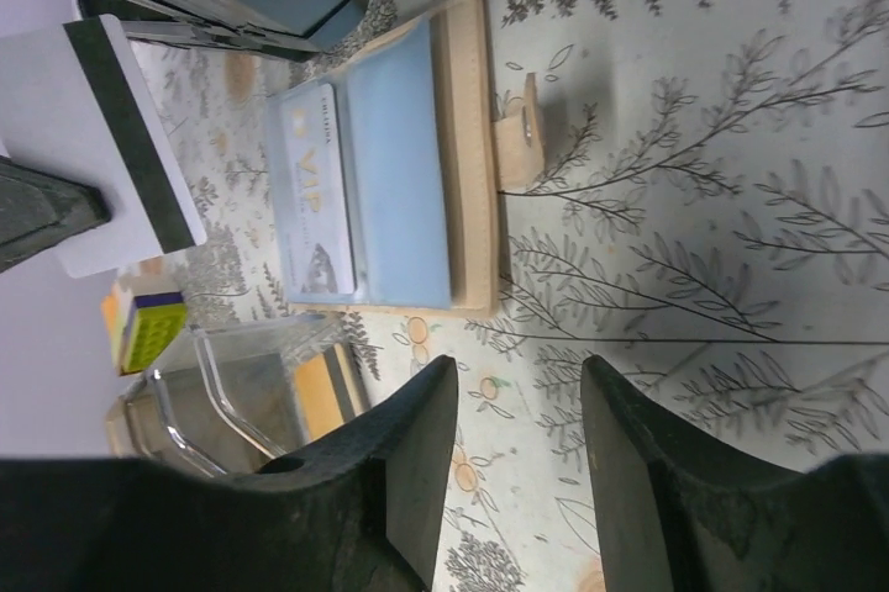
**If the photo is flipped horizontally, on which side of the credit card at pixel [116, 123] would the grey VIP card at pixel [316, 196] appear: left or right?**
Left

**Which way must the camera pan, right or left, for the credit card at pixel [116, 123] to leave the frame without ever passing the middle?**
Right

